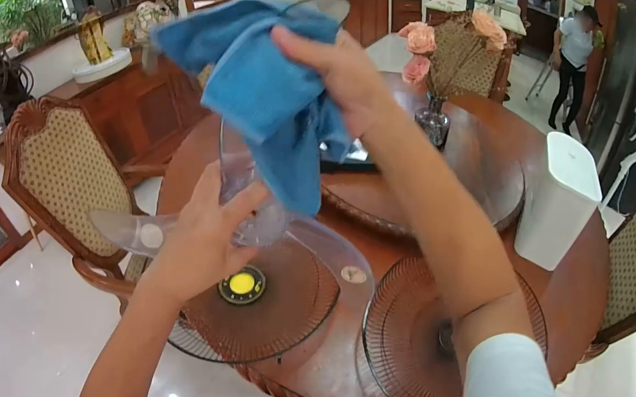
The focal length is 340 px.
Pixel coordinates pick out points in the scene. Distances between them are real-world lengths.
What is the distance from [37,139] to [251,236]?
98.0 centimetres

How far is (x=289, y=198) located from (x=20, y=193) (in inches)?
37.13

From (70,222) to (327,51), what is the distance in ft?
3.471

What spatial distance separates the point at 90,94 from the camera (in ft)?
5.180

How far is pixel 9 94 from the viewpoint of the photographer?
48.47 inches

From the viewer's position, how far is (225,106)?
21.3cm

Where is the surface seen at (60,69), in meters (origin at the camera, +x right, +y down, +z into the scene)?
(-1.574, -0.870, 1.571)

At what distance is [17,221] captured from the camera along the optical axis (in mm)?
1668

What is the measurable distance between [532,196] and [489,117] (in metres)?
0.650

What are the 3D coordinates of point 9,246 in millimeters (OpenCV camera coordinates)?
(-2100, 326, 1597)

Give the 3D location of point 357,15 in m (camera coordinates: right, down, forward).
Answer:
(0.589, -2.252, 3.754)

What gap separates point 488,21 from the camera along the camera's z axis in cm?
67.3

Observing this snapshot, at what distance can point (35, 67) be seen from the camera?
1388 mm

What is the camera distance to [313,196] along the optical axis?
0.302 meters

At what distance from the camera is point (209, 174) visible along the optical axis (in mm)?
285

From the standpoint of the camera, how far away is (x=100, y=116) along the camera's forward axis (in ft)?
5.306

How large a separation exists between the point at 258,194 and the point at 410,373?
550mm
